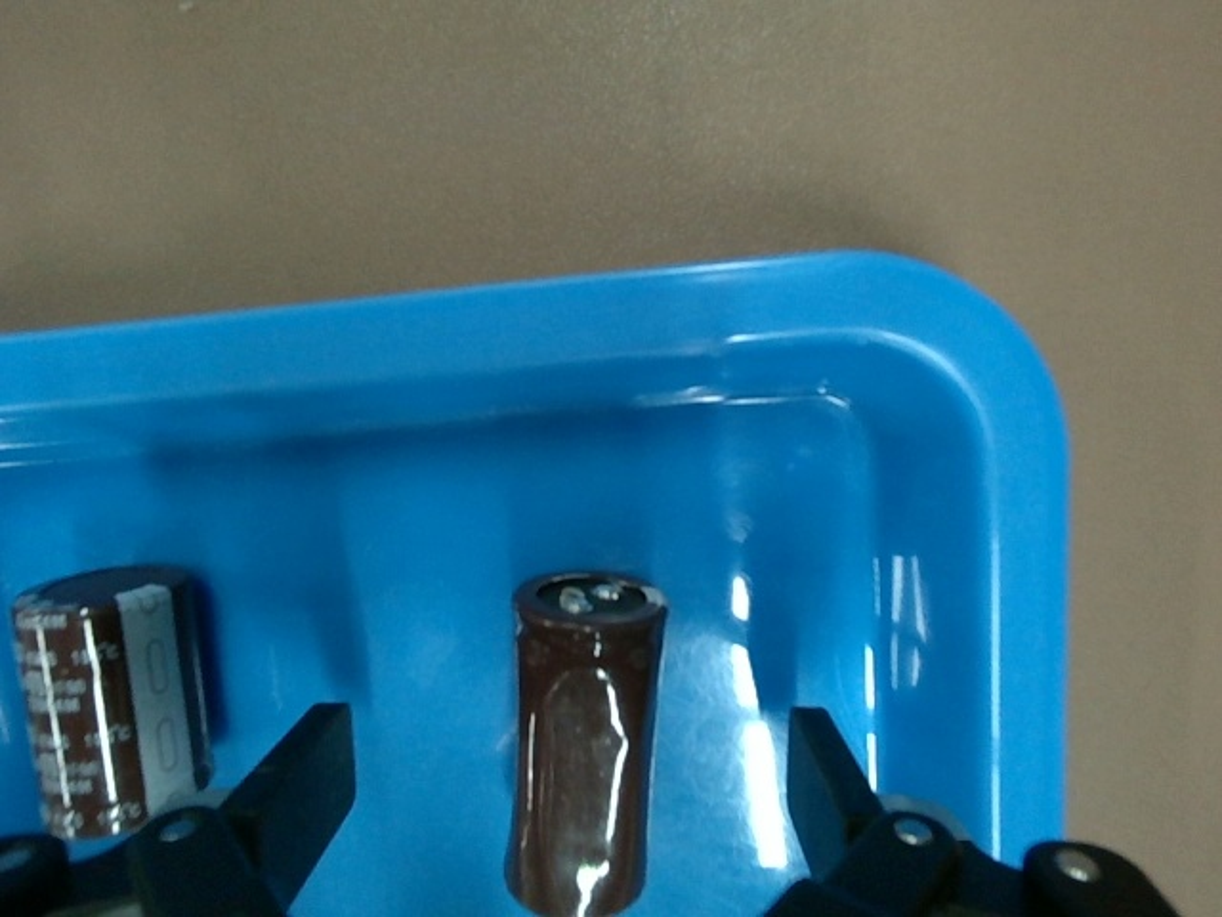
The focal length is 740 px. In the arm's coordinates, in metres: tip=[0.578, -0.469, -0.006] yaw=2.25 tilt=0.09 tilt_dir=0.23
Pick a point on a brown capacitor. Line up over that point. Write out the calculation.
Brown capacitor: pixel (583, 755)
Where the gripper would land: (570, 746)
Offset right in the image: about 0.006 m
Offset up in the image: about 0.016 m
Image right, in the arm's axes = (cos(yaw), sin(yaw)) = (cos(2.25), sin(2.25)) = (-0.628, 0.778)
Image up, in the arm's axes = (-sin(yaw), cos(yaw)) = (-0.778, -0.628)
Move = offset right * image right + offset up * image up = 0.006 * (-0.628, 0.778) + 0.016 * (-0.778, -0.628) = (-0.016, -0.005) m
Target = tip + move = (0.578, -0.469) + (-0.016, -0.005) = (0.562, -0.474) m
Distance to move = sqrt((-0.016)^2 + (-0.005)^2) = 0.017 m
Lined up already (within 0.02 m)? 0.017 < 0.02, so yes
